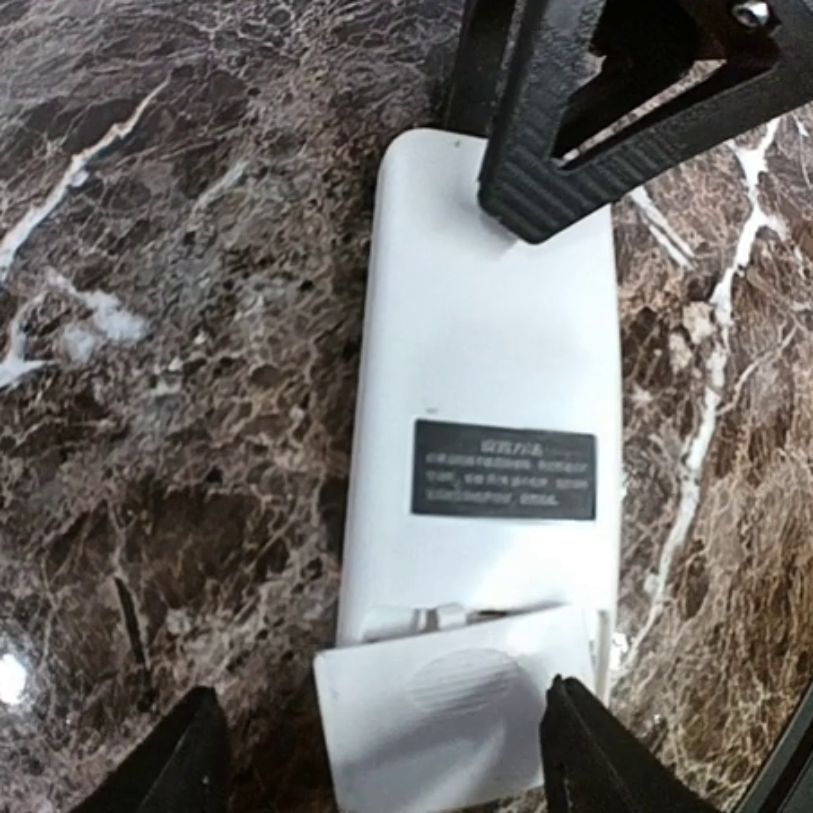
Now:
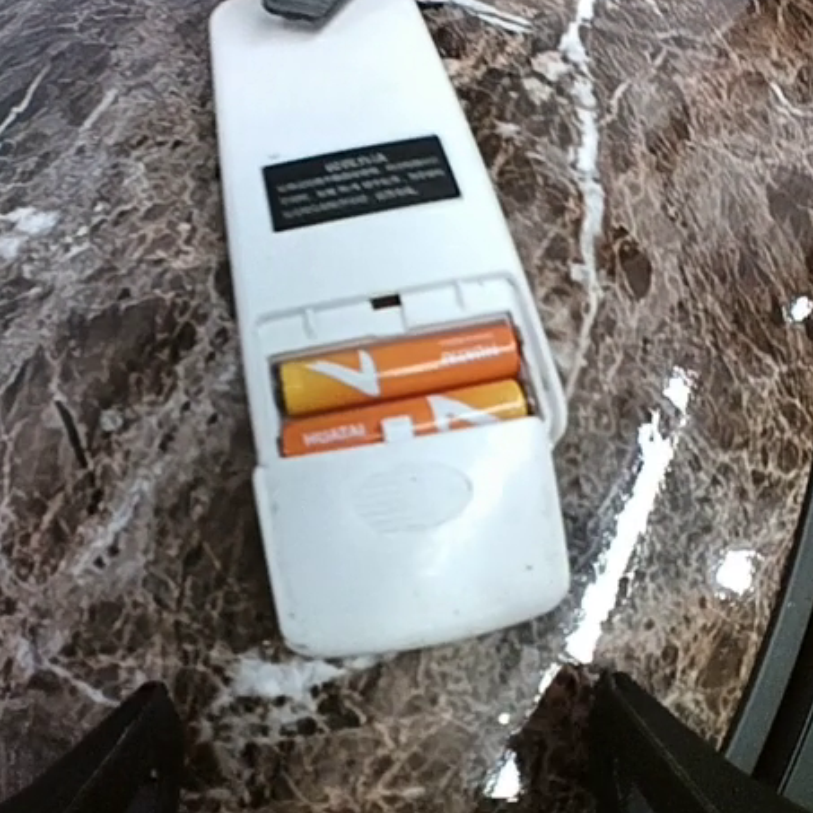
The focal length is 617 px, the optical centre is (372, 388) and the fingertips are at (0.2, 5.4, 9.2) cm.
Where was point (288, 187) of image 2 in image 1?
[437, 458]
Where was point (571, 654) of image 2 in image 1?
out of view
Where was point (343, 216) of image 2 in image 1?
[483, 515]
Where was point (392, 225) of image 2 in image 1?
[525, 536]
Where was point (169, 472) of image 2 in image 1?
[233, 695]
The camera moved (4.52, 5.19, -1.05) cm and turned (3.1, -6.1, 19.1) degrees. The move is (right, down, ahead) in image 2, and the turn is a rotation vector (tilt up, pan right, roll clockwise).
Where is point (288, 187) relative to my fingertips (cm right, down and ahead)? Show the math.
In image 1: (437, 458)
Lens distortion: small
Without the rotation = (437, 458) rotated by (-3.1, 6.1, -19.1) degrees = (529, 456)
Disparity in y = 456 - 187 = 269 px
Pixels from centre = 456 - 388 = 68 px
Depth = (focal length * move down - pixels from centre * move ahead) / disparity = (617 * 5.19 - 68 * (-1.05)) / 269 = (3202.23 - (-71.4)) / 269 = 3273.63 / 269 = 12.2 cm
Right of the camera = (x - centre x) * depth / focal length = (288 - 372) * 12.2 / 617 = -1.7 cm
Down from the camera = (y - centre y) * depth / focal length = (187 - 388) * 12.2 / 617 = -4.0 cm
From the fingertips = (right, down, depth) - fingertips = (-1.7, -4.0, 12.2) - (0.2, 5.4, 9.2) = (-1.9, -9.4, 3.0) cm
Between the fingers? no
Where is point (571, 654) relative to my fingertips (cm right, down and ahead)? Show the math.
In image 1: out of view, so can't triangulate
Estimated depth ≈ 10.0 cm
Right of the camera ≈ 3.6 cm
Down from the camera ≈ 4.8 cm
From the fingertips = (right, down, depth) - fingertips = (3.6, 4.8, 10.0) - (0.2, 5.4, 9.2) = (3.4, -0.6, 0.8) cm
Between the fingers? maybe
